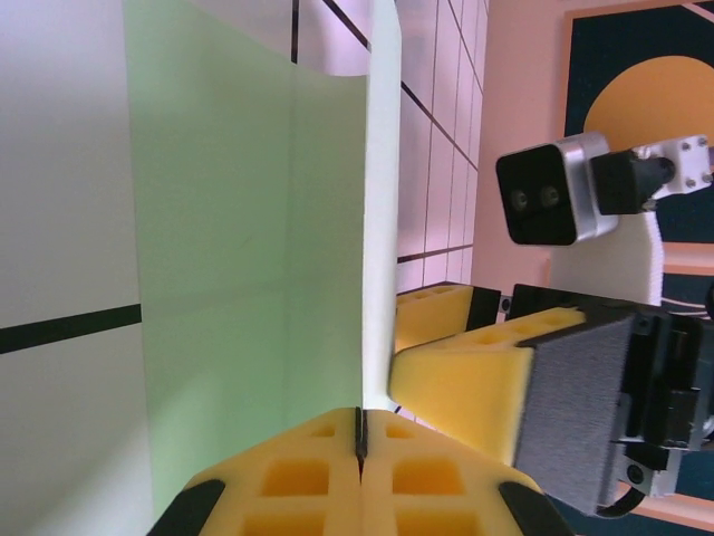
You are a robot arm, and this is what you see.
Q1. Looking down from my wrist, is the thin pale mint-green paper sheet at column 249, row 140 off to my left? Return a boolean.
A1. True

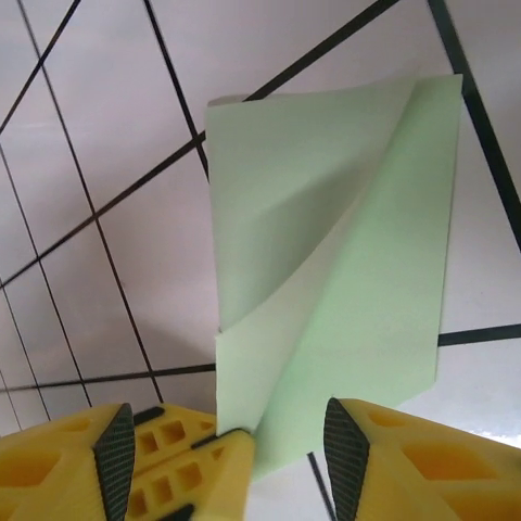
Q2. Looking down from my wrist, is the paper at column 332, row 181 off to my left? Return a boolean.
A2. False

